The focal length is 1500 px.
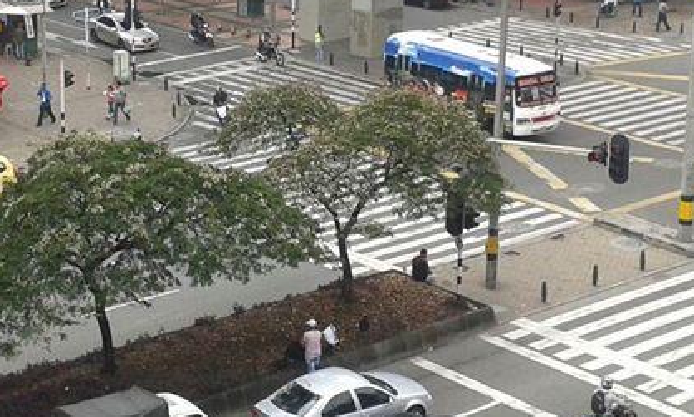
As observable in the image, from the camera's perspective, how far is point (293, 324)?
3044 centimetres

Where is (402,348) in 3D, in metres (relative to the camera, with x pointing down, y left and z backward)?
(2.80, -1.11, -30.46)

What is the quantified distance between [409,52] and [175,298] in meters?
18.7

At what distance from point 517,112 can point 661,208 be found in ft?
21.8

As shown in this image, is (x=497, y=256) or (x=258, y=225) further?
(x=497, y=256)

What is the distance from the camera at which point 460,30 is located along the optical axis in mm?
61952

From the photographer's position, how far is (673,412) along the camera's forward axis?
27.9 m

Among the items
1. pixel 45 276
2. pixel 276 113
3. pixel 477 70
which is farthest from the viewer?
pixel 477 70

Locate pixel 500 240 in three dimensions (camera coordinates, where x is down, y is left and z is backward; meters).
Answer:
(0.78, -3.83, -37.76)

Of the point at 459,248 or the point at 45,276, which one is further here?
the point at 459,248

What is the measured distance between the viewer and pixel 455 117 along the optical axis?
3145 centimetres

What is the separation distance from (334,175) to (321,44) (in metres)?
27.3

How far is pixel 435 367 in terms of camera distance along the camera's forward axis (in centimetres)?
2996

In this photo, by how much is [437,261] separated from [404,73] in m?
14.7

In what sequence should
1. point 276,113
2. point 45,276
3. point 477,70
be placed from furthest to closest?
point 477,70, point 276,113, point 45,276

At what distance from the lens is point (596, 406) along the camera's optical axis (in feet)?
85.5

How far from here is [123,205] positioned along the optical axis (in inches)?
1016

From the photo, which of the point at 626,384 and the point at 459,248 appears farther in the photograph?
the point at 459,248

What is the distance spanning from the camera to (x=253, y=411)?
26.1 metres

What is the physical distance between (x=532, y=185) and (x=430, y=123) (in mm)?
11984

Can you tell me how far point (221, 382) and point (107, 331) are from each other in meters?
2.49

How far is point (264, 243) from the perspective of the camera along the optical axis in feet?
91.0

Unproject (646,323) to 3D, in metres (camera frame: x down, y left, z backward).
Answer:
(2.44, -6.39, -32.51)
